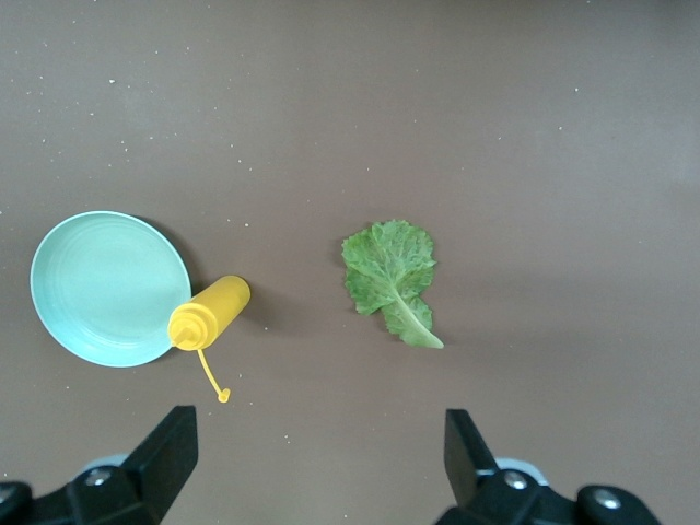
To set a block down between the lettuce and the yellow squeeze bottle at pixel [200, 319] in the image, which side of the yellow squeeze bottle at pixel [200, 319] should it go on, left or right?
right
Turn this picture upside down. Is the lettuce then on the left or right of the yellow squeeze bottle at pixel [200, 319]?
left
